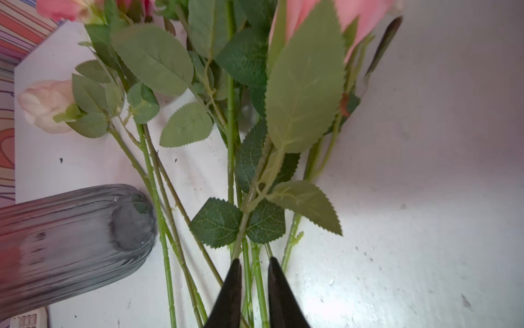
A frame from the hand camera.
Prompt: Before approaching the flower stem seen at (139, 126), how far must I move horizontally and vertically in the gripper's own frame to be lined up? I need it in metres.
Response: left: 0.115 and up: 0.033

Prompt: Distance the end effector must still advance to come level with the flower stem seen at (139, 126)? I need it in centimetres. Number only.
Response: 12.8

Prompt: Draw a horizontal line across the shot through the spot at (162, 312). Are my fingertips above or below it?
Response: above

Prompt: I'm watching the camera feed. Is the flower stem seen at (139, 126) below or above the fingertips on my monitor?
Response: above

